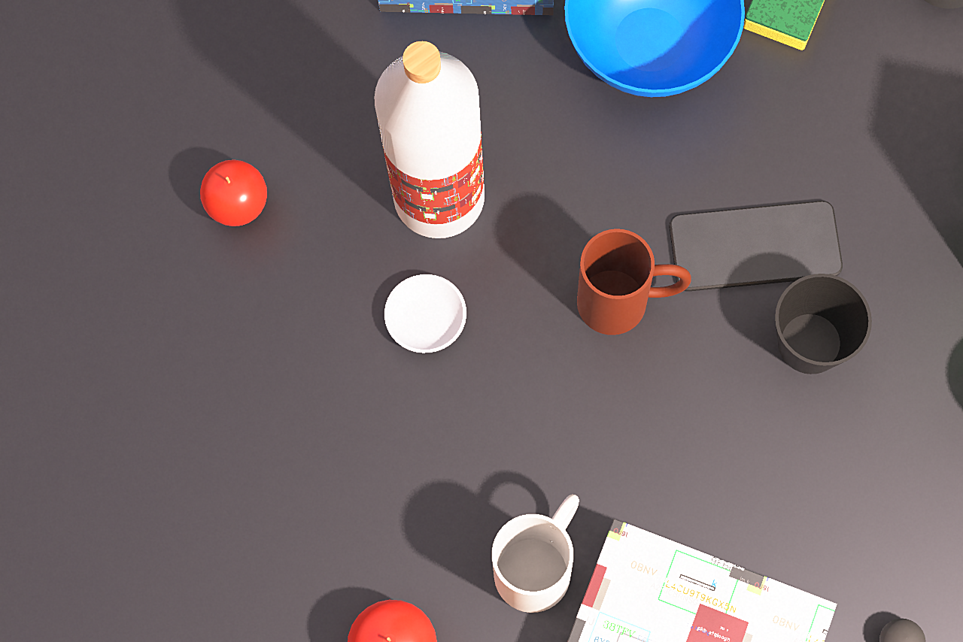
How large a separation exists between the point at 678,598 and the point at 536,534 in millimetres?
140

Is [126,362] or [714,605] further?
[126,362]

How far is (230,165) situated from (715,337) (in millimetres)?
484

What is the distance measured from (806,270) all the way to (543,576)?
382 mm

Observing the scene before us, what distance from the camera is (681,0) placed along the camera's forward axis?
5.847 feet

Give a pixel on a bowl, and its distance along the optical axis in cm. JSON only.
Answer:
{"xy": [425, 313], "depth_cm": 170.2}

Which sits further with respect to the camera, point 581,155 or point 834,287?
point 581,155

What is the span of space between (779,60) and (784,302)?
0.277 m

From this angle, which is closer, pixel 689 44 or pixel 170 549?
pixel 170 549

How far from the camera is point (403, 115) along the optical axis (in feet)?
4.881

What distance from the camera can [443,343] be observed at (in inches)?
66.25

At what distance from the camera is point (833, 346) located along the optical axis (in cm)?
168.4

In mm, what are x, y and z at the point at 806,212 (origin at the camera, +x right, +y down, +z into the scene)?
(310, -103, 1718)

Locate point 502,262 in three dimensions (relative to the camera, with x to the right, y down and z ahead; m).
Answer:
(0.020, -0.056, 1.719)

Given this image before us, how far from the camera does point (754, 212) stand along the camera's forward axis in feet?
5.641

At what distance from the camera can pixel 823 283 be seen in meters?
1.638

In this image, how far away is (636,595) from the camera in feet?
5.145

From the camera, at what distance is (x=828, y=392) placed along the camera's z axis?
1.676m
